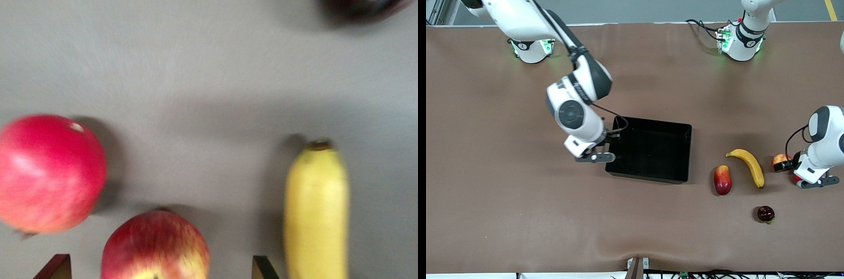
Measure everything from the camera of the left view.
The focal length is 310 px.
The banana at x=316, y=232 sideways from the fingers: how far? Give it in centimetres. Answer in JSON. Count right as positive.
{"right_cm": 10}
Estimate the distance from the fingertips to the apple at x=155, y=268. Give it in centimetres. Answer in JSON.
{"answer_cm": 2}
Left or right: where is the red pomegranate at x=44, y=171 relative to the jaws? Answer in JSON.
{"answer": "left"}
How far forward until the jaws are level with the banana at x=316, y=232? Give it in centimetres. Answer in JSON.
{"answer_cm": 3}
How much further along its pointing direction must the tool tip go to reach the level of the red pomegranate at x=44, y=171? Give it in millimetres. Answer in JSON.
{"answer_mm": 15}
